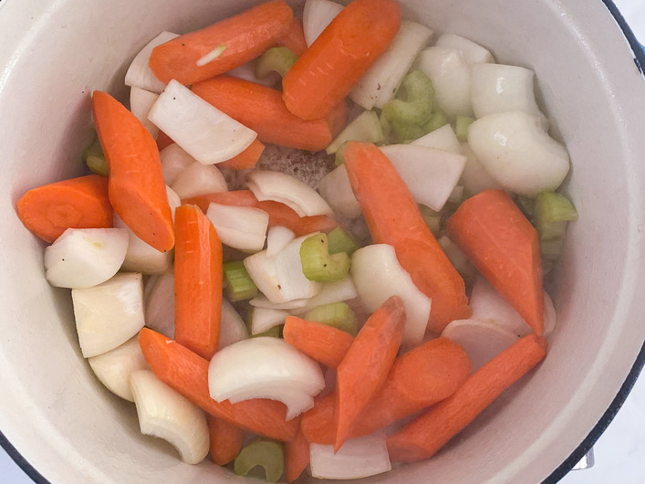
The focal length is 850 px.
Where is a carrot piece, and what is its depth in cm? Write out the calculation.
Pixel: (405, 233)
Opposite edges: (350, 142), (458, 319)
Apparent size = √((458 - 350)² + (319 - 142)²) = 207 px
True size ≈ 8.7 cm
Depth = focal length · true size / apparent size = 850 · 8.7 / 207 = 35.7 cm
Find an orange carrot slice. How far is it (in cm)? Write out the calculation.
Pixel: (464, 402)
Opposite edges: (393, 460), (543, 340)
Apparent size = √((543 - 393)² + (460 - 340)²) = 192 px
True size ≈ 7.7 cm
Depth = focal length · true size / apparent size = 850 · 7.7 / 192 = 34.1 cm
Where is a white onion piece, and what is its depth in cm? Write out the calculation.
Pixel: (265, 374)
Opposite edges: (209, 366), (325, 383)
Apparent size = √((325 - 209)² + (383 - 366)²) = 117 px
True size ≈ 4.6 cm
Depth = focal length · true size / apparent size = 850 · 4.6 / 117 = 33.4 cm
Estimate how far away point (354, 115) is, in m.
0.39
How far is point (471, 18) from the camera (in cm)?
37.3
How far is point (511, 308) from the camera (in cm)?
35.7
